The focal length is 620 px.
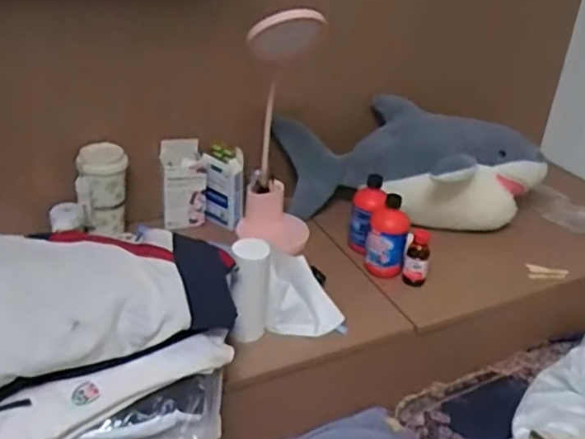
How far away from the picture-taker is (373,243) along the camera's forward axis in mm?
1129

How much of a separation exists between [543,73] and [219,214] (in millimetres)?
1226

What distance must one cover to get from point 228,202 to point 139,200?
0.190 meters

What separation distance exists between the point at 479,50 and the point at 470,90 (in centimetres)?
12.3

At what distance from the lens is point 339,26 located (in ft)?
5.386

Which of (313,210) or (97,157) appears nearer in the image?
(97,157)

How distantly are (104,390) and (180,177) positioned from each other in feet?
1.781

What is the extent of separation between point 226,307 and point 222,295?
0.93 inches

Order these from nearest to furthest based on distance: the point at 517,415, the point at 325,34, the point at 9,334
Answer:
the point at 9,334 → the point at 517,415 → the point at 325,34

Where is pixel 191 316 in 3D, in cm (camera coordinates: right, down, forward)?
(-12.7, 12.2, 79.1)

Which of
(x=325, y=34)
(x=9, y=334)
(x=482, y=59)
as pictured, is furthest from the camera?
(x=482, y=59)

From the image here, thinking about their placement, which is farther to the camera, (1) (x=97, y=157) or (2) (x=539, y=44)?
(2) (x=539, y=44)

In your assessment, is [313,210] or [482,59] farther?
[482,59]

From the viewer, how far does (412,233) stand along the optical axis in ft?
3.716

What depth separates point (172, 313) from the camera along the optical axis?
78.7cm

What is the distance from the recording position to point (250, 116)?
1.440 m

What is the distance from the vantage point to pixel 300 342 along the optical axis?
1.052m

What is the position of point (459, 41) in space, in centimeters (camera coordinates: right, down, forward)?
(50.7, -54.0, 184.6)

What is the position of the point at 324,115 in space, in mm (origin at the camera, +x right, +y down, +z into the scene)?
(89, -294, 1734)

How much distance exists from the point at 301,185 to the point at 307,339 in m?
0.365

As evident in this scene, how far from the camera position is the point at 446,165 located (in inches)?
45.60

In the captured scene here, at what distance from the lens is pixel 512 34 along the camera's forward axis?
1.869m

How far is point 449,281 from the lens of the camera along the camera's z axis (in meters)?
1.169
